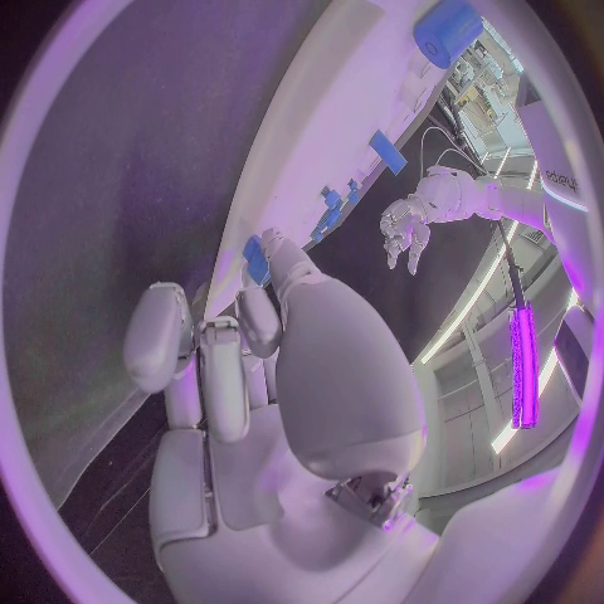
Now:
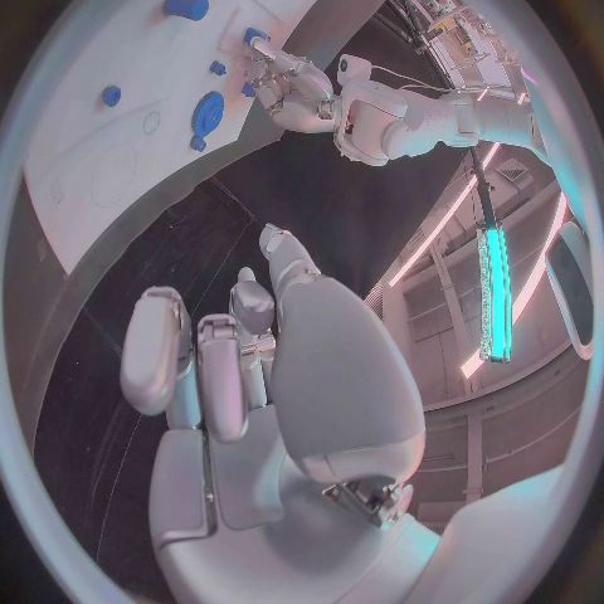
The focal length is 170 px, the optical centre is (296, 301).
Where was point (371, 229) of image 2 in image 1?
[411, 310]
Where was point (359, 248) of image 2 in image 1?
[398, 328]
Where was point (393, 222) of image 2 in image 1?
[430, 303]
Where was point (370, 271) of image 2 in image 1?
[407, 350]
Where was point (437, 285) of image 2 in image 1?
[468, 361]
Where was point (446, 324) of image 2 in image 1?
[476, 401]
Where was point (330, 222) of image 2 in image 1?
[374, 302]
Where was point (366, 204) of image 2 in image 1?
[407, 287]
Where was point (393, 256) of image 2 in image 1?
[429, 335]
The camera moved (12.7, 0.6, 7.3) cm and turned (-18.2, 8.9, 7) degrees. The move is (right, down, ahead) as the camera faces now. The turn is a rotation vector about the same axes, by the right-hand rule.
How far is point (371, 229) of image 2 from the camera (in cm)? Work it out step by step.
In image 1: (411, 310)
Lens distortion: too large to triangulate
Depth by eye ~ 109.3 cm
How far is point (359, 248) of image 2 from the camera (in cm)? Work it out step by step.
In image 1: (398, 328)
Lens distortion: too large to triangulate
Depth by eye ~ 116.5 cm
